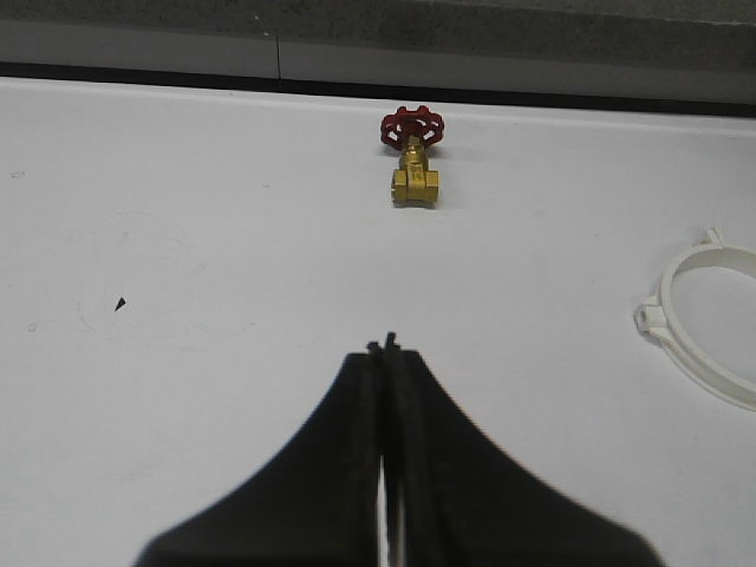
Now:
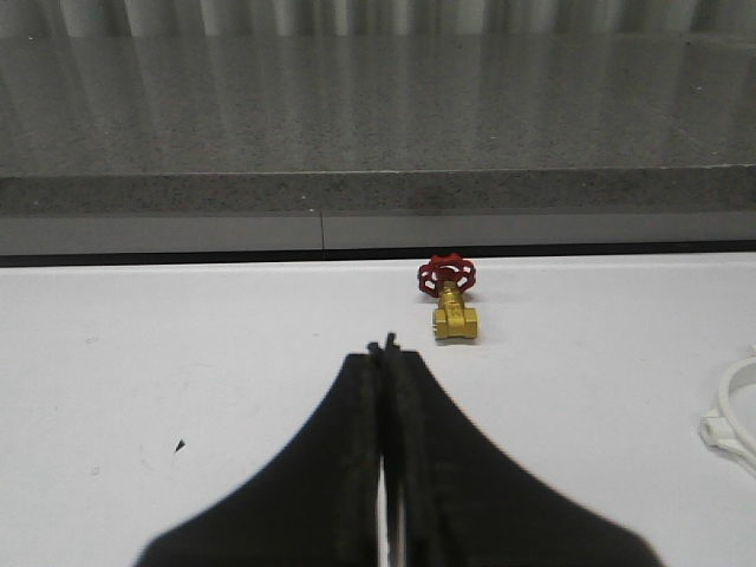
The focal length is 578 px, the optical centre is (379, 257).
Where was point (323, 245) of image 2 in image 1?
[278, 74]
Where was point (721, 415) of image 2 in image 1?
[659, 303]
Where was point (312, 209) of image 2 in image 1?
[266, 33]
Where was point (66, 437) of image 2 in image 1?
out of view
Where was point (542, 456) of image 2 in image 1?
[483, 333]
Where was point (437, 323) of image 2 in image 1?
[397, 185]
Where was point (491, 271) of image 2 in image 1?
[460, 121]
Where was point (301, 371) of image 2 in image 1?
[250, 227]
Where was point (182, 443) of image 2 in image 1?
[122, 301]
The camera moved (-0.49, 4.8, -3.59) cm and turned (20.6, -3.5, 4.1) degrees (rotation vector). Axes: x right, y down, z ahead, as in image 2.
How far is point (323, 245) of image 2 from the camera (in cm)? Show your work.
Match in image 1: (278, 74)
Lens distortion: small
Without the rotation = (278, 74) rotated by (-20.6, 3.5, -4.1) degrees = (313, 294)
Shift in y = 294 - 245 = 49 px
Pixels from centre = 294 - 257 = 37 px
Depth = (focal length * move down - pixels from centre * move ahead) / shift = (578 * 4.8 - 37 * (-3.59)) / 49 = (2774.4 - (-132.83)) / 49 = 2907.23 / 49 = 59.3 cm
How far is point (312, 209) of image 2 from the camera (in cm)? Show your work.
Match in image 1: (266, 33)
Lens distortion: small
Without the rotation = (266, 33) rotated by (-20.6, 3.5, -4.1) degrees = (301, 259)
Shift in y = 259 - 209 = 50 px
Pixels from centre = 259 - 257 = 2 px
Depth = (focal length * move down - pixels from centre * move ahead) / shift = (578 * 4.8 - 2 * (-3.59)) / 50 = (2774.4 - (-7.18)) / 50 = 2781.58 / 50 = 55.6 cm
